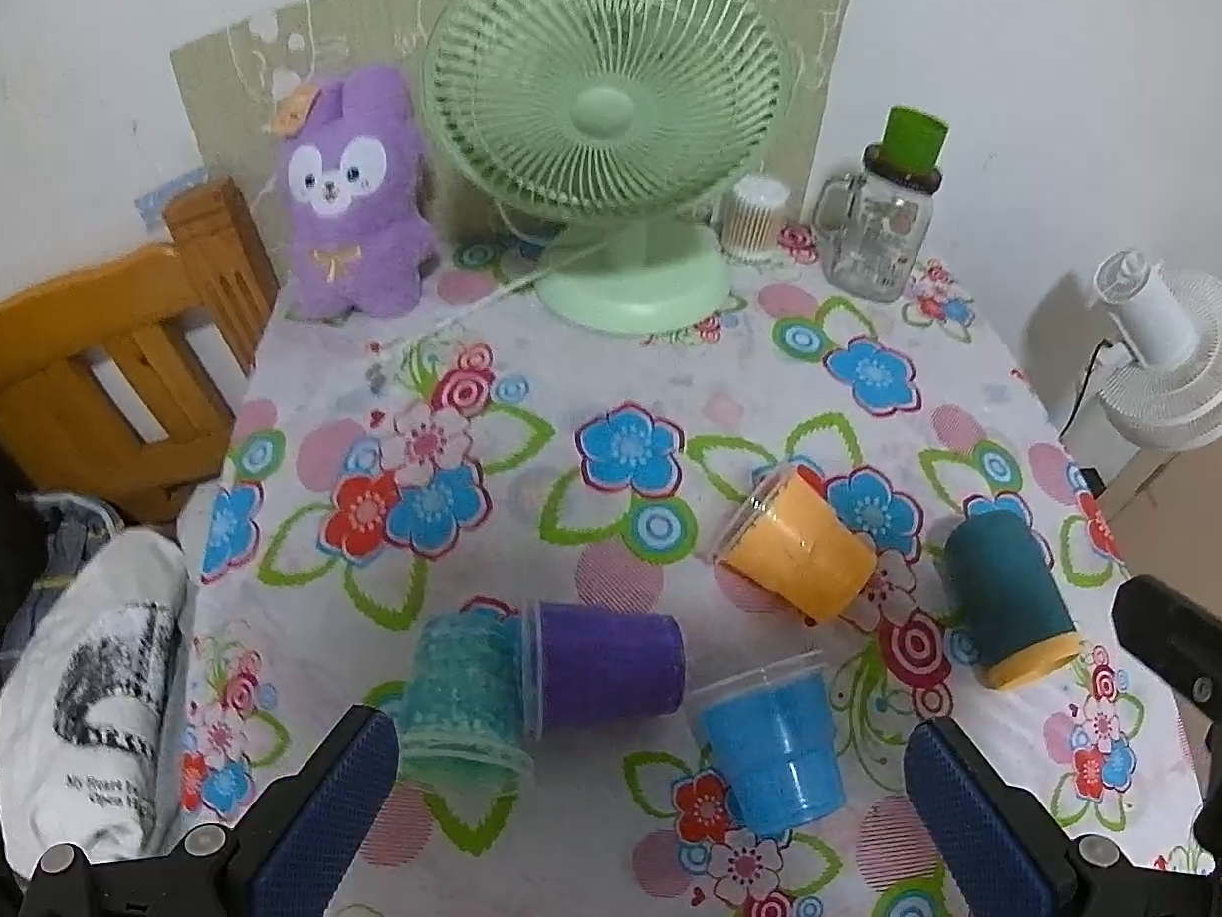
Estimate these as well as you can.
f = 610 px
**Question:** Where in the image can you see a purple cup? If something is missing from the image, reply "unknown".
**Answer:** (605, 661)

**Question:** Point to a blue cup. If something is missing from the image, reply "unknown".
**Answer:** (770, 749)

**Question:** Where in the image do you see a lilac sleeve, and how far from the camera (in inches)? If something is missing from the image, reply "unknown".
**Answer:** unknown

**Question:** Does this frame include the orange cup?
**Answer:** Yes

**Question:** What's the depth to the small jar located at (755, 216)? [inches] Number only. If something is missing from the image, reply "unknown".
**Answer:** 19.7

